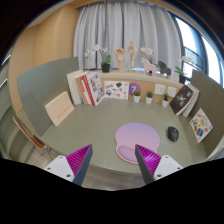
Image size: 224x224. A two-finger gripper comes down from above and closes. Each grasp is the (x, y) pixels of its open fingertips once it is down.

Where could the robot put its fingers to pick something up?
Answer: [[167, 136], [178, 137]]

